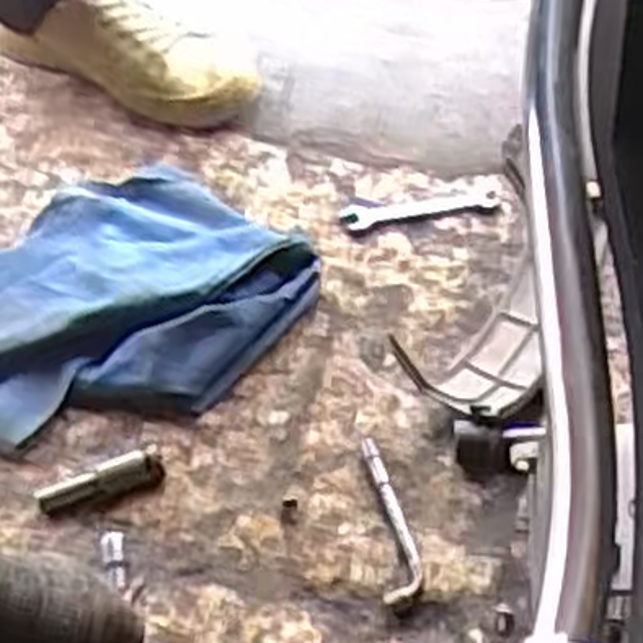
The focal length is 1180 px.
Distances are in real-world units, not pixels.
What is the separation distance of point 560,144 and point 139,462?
44.7cm

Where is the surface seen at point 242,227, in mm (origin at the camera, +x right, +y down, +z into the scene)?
(-56, -67, 859)

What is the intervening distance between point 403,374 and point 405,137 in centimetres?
25.3

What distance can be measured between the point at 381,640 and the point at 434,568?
0.177 ft

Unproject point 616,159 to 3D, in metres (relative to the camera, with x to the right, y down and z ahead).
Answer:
(0.085, -0.047, 0.336)

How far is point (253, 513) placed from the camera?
72.6 cm

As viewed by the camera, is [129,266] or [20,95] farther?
[20,95]

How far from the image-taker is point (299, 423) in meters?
0.768

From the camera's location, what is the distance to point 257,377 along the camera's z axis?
794mm

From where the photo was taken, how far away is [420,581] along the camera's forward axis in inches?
26.65

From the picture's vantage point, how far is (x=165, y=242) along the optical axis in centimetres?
85.5

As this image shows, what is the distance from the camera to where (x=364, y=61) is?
1.009 meters

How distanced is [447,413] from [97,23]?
1.509ft

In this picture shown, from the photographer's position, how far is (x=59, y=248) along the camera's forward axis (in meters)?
0.863

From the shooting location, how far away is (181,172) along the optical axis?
3.051ft

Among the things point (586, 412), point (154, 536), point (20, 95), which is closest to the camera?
point (586, 412)

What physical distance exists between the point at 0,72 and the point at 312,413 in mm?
467

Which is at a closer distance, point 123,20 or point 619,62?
point 619,62

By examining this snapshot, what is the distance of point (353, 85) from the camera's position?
1.001 m

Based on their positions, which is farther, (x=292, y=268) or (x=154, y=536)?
(x=292, y=268)

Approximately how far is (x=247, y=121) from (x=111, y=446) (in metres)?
0.306

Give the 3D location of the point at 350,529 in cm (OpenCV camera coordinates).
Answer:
(1.7, 12.5, 70.7)

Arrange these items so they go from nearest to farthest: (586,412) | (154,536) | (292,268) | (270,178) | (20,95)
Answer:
1. (586,412)
2. (154,536)
3. (292,268)
4. (270,178)
5. (20,95)
